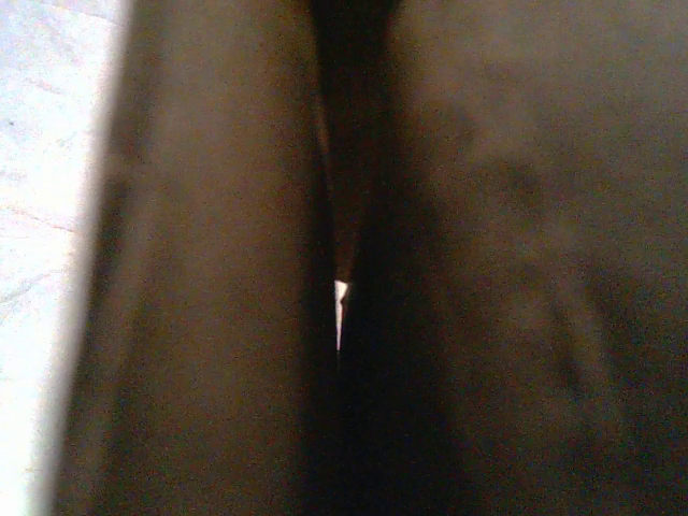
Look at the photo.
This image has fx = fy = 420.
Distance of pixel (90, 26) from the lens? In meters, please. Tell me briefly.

In this image, the depth of pixel (90, 26) is roughly 0.261 meters.

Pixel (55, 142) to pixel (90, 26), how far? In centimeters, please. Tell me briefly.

Measured point to point, pixel (55, 142) and pixel (90, 26) are 7.6 centimeters apart.

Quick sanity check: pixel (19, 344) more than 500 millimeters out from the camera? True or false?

False.

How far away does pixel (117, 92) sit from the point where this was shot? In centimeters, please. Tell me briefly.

Pixel (117, 92) lies at roughly 26.7 centimeters from the camera.

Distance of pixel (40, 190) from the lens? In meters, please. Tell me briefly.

The distance between the lens and pixel (40, 190) is 0.262 meters.

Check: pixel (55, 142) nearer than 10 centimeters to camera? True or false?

False.

